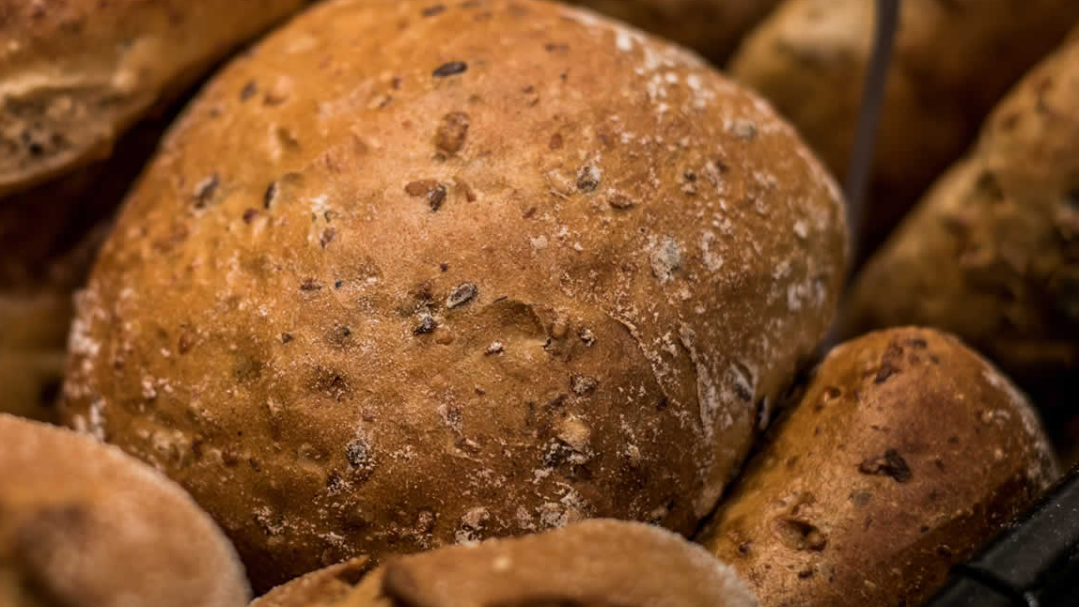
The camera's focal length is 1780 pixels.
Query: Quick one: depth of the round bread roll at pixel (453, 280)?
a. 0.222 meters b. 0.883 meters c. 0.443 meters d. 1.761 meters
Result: a
